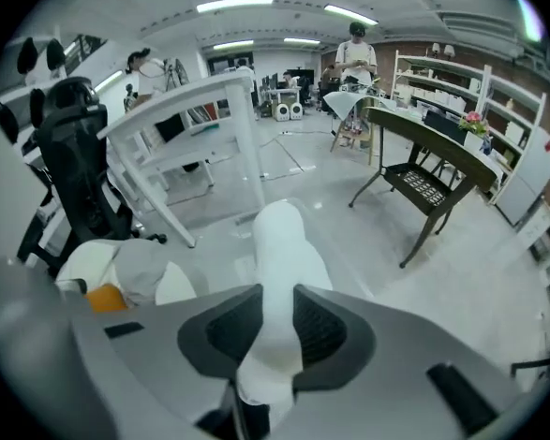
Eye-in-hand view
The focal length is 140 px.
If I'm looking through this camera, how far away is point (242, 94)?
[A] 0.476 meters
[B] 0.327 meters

B

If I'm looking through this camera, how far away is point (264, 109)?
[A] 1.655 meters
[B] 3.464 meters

B

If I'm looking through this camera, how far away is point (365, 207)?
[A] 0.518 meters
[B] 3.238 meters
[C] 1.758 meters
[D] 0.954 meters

D

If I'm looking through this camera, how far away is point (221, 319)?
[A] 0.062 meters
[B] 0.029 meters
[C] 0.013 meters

A

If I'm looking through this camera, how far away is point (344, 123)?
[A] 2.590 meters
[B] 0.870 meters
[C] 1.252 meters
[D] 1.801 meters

C

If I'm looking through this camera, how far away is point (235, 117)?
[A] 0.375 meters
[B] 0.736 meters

A

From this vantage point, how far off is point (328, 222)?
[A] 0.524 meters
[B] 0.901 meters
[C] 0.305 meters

B

